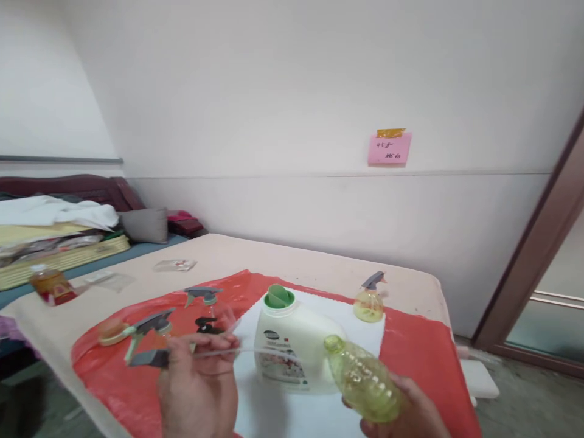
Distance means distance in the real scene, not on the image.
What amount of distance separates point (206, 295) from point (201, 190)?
1.07 metres

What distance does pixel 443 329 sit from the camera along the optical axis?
0.50 metres

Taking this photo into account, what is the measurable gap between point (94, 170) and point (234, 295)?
1.80 meters

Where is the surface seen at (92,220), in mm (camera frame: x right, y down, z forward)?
(-1005, 13, 1013)

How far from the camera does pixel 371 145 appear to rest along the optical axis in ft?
2.41

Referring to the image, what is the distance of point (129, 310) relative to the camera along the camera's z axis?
604mm

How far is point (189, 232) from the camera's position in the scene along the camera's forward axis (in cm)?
128.7

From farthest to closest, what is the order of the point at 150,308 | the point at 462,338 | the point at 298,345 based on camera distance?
1. the point at 462,338
2. the point at 150,308
3. the point at 298,345

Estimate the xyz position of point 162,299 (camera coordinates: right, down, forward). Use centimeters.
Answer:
(-42.6, 35.6, 64.8)

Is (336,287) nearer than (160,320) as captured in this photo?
No

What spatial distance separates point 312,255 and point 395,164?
642 millimetres

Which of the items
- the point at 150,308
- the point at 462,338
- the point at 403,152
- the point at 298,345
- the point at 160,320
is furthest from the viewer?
the point at 462,338

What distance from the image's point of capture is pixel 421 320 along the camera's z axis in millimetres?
522

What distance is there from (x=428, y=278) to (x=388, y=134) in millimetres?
749

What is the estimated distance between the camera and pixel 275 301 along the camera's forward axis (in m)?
0.31

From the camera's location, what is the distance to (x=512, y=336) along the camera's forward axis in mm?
743

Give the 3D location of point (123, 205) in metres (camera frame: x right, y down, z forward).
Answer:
(-1.230, -0.128, 1.459)

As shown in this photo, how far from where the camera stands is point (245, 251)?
1.00 m

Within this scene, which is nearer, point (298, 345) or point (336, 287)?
point (298, 345)

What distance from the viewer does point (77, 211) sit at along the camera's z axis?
103.6 centimetres

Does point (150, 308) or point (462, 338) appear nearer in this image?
point (150, 308)

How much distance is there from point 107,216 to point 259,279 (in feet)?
3.28

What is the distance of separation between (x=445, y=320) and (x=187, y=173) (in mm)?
1656
